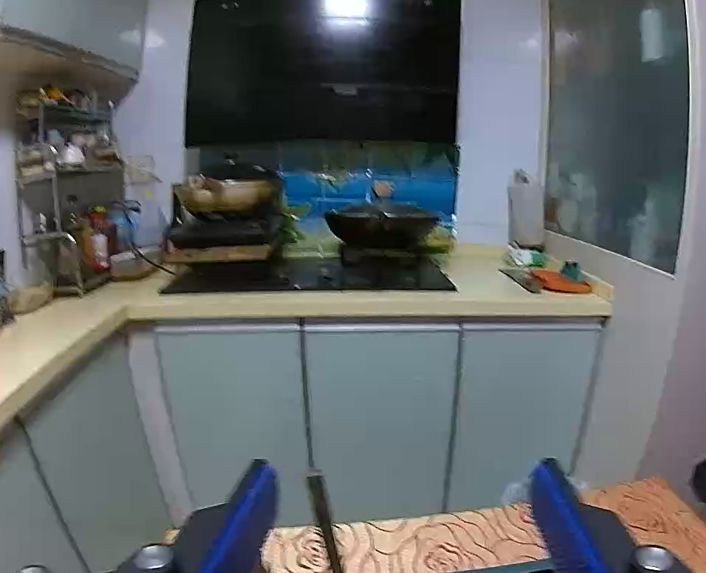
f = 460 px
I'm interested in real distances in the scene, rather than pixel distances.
distance from the spot at pixel column 252, row 486 to the spot at pixel column 85, row 384 is roughly 36 in
The camera's distance to the spot at pixel column 114, row 210 is greater than its distance to the spot at pixel column 252, row 486 by 50 in.
Between the spot at pixel column 444, row 145 and the spot at pixel column 365, row 320, the nearer to the camera turns out to be the spot at pixel column 365, row 320.
The spot at pixel column 20, row 213 has a depth from the camera of 41 in.
The z-distance from the camera to the spot at pixel column 85, row 384 is 32 in.
The depth of the spot at pixel column 598, row 203 is 44 in.
